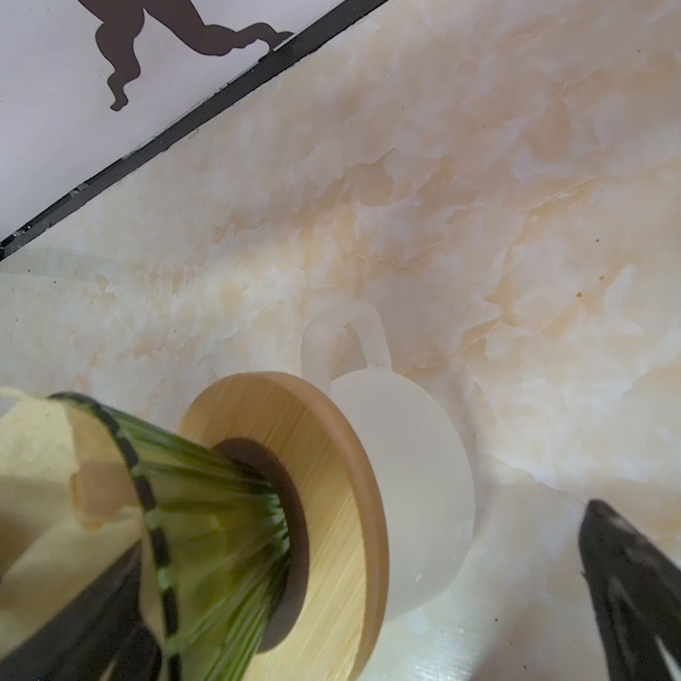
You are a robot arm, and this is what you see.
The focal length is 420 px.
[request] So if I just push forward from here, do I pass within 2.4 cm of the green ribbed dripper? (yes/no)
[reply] No.
